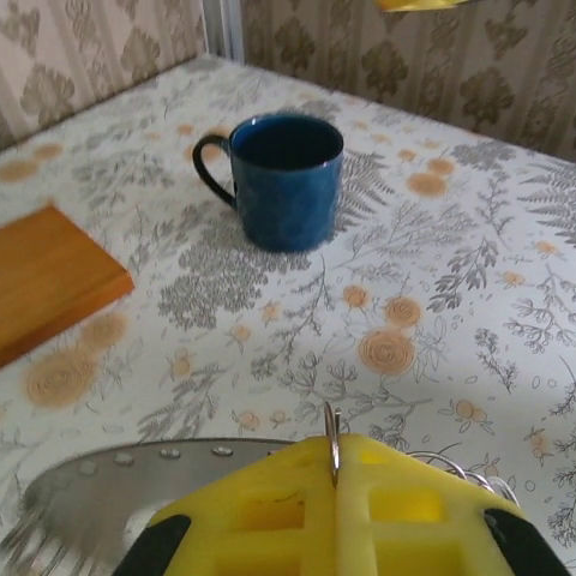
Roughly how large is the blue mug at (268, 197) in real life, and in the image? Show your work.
Real span: about 11.3 cm
Endpoints: (268, 114), (268, 251)
Span in pixels = 251 - 114 = 137 px
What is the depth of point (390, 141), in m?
0.53
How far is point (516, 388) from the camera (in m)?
0.32
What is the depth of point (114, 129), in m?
0.52
